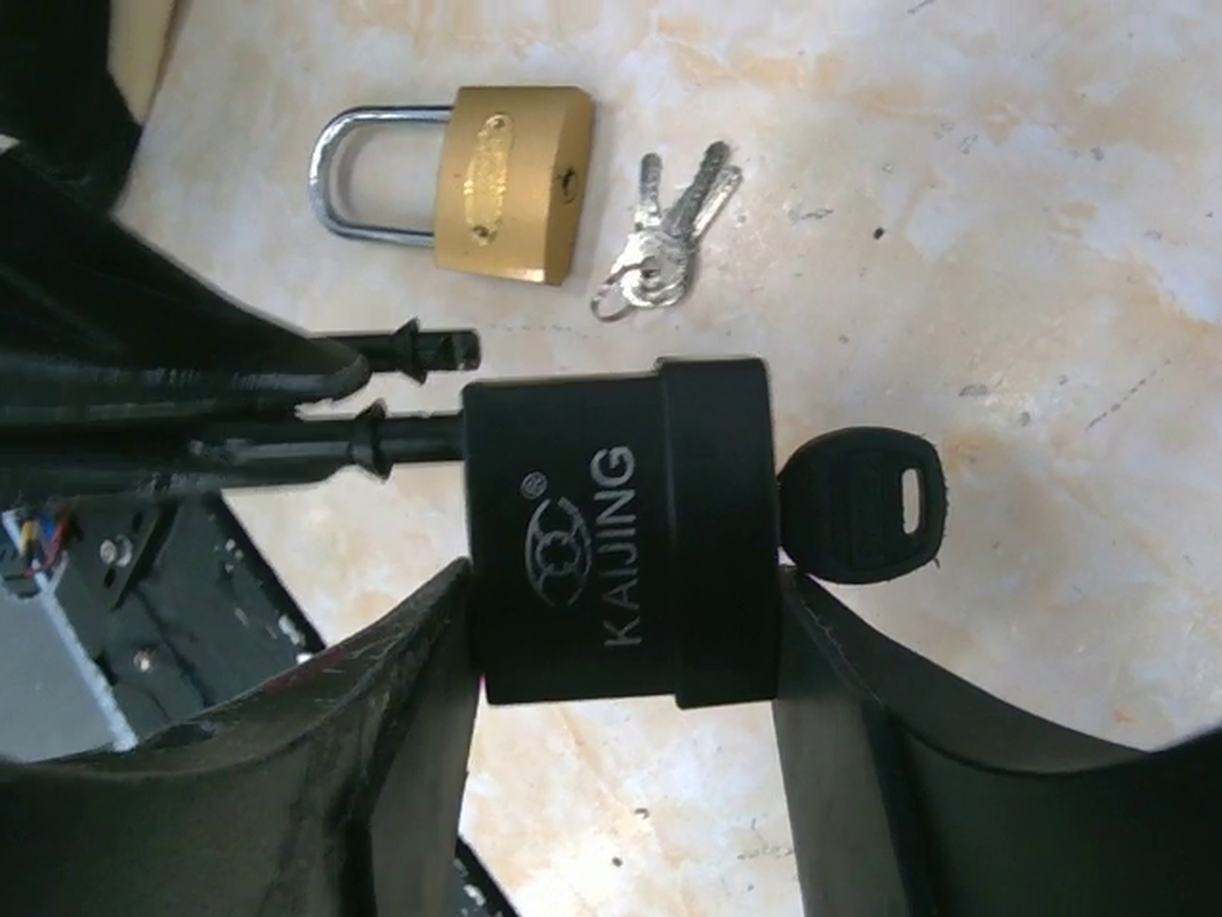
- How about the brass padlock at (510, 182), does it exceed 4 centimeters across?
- Yes
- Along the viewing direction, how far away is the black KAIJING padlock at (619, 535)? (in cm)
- Approx. 12.3 centimeters
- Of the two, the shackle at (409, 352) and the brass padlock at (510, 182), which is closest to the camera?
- The shackle
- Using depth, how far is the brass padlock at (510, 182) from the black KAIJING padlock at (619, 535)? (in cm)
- Approx. 15.5 centimeters
